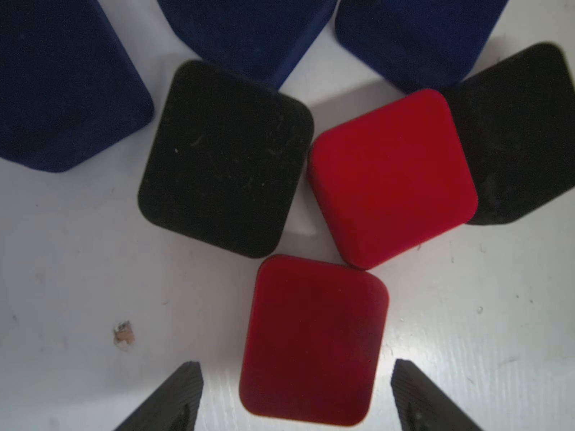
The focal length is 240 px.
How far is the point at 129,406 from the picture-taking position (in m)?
0.11

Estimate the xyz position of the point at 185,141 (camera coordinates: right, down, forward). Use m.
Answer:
(-0.039, -0.026, 0.095)

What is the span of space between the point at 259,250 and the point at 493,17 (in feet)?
0.45

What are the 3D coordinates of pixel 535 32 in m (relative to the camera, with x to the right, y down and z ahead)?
(0.126, -0.088, 0.130)

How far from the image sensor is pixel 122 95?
0.10 meters

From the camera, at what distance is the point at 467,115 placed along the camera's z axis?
4.44 inches

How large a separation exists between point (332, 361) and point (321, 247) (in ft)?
0.15

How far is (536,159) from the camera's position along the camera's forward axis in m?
0.11

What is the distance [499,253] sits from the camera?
4.97 inches

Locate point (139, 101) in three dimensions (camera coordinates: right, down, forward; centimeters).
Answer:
(-6.1, -4.4, 10.1)

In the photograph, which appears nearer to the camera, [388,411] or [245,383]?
[245,383]

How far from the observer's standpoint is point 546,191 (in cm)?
11.2

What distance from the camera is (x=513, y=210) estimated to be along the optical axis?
11.2cm

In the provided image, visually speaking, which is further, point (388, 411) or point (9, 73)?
point (388, 411)

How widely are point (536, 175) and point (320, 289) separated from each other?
11.1 cm

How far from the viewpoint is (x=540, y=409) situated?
0.13m

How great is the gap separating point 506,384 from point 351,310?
0.11m

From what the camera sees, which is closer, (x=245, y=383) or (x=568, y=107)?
(x=245, y=383)

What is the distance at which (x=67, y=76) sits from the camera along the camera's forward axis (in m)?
0.10

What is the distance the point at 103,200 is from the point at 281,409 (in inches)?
4.54

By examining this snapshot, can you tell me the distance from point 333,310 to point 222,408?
0.07 meters
